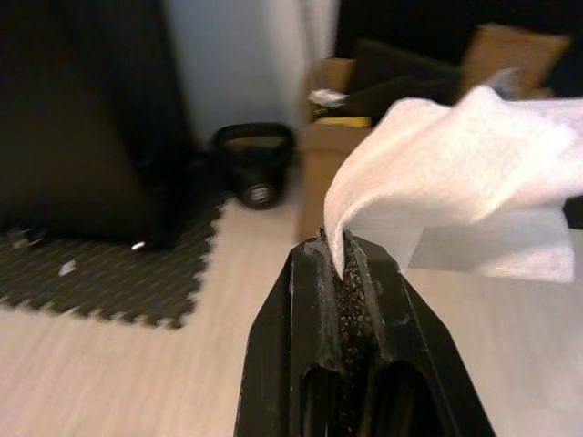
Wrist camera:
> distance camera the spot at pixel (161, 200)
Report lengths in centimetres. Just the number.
80.7
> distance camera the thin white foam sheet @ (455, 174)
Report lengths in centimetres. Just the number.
8.4
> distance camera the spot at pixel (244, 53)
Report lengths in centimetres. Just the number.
86.8
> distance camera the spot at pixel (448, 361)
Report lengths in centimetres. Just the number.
6.4
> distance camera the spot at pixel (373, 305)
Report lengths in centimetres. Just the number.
6.6
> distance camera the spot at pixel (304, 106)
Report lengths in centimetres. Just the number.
67.7
